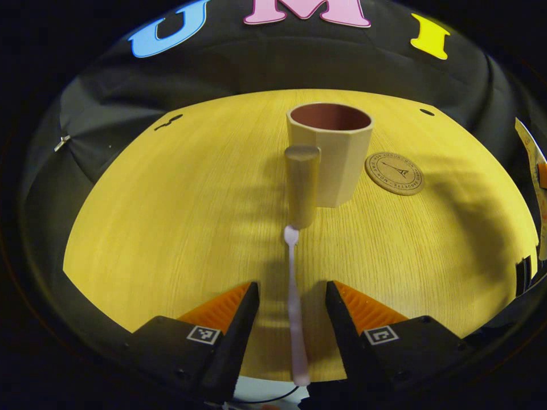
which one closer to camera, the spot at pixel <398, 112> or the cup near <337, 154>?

the cup near <337, 154>

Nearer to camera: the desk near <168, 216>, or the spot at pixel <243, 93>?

the desk near <168, 216>

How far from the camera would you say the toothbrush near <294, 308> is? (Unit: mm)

roughly 132 millimetres

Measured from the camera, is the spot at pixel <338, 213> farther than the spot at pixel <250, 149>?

no

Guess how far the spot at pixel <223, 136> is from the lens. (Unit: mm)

roughly 329 millimetres

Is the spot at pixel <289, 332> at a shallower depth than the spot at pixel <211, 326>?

no

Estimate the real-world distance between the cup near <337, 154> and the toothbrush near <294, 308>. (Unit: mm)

roughly 149 millimetres

